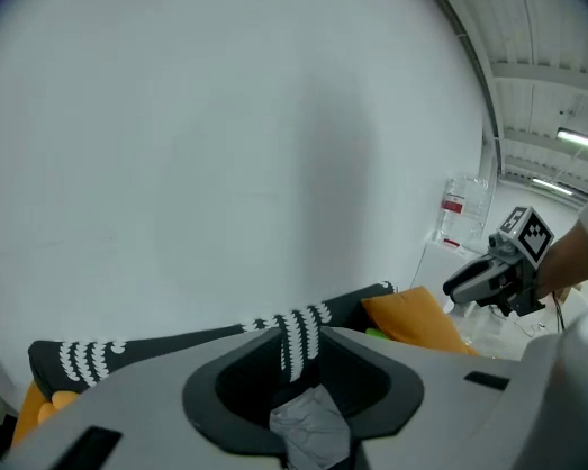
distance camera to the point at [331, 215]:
53.0 centimetres
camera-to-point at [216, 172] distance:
34.9 centimetres
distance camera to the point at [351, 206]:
55.8 centimetres
